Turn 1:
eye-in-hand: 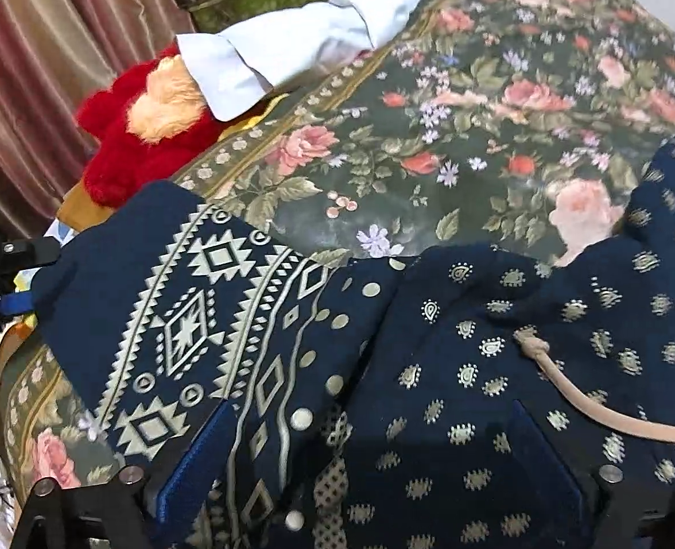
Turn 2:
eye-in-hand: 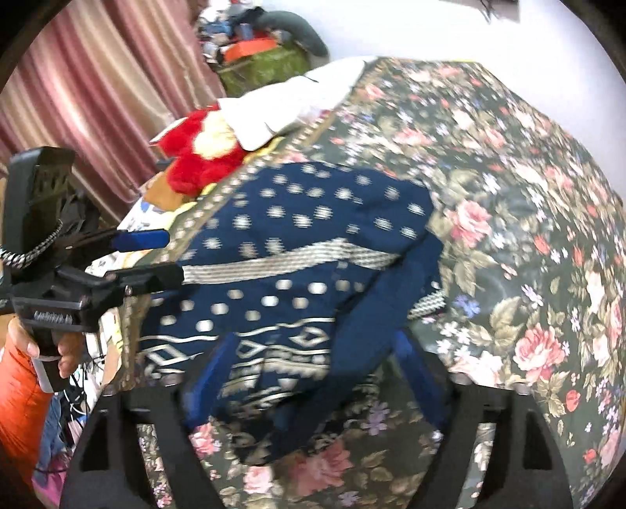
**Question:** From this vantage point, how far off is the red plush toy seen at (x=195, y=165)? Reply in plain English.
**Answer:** The camera is separated from the red plush toy seen at (x=195, y=165) by 43.2 centimetres.

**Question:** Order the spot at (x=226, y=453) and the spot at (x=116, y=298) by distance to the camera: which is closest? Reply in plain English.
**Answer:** From the camera's viewpoint, the closer of the spot at (x=226, y=453) and the spot at (x=116, y=298) is the spot at (x=116, y=298).

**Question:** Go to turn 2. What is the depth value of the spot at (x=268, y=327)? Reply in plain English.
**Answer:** From the look of it, the spot at (x=268, y=327) is 15.5 centimetres from the camera.

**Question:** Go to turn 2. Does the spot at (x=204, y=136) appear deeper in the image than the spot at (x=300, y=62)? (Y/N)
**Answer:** N

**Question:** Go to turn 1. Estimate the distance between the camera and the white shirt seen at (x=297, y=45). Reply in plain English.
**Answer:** Looking through the camera, the white shirt seen at (x=297, y=45) is about 36.4 centimetres away.

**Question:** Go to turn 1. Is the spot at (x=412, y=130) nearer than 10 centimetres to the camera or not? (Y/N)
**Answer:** N

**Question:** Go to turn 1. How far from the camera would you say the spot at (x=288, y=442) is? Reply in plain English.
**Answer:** The range from the camera to the spot at (x=288, y=442) is 12.4 centimetres.

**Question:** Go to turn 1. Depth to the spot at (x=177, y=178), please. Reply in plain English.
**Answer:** The spot at (x=177, y=178) sits 23.7 centimetres from the camera.

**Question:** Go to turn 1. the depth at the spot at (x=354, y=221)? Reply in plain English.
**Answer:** From where the picture was taken, the spot at (x=354, y=221) is about 20.5 centimetres away.

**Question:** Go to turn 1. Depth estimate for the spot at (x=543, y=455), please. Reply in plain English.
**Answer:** Measured from the camera, the spot at (x=543, y=455) is 7.3 centimetres away.

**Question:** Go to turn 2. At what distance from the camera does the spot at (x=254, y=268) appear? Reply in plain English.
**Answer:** From where the picture was taken, the spot at (x=254, y=268) is about 17.0 centimetres away.

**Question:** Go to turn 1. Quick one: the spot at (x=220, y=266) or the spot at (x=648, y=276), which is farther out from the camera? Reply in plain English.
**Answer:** Of the spot at (x=648, y=276) and the spot at (x=220, y=266), the one farther from the camera is the spot at (x=220, y=266).

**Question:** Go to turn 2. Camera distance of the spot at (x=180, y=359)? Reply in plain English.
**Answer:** From the look of it, the spot at (x=180, y=359) is 14.1 centimetres from the camera.

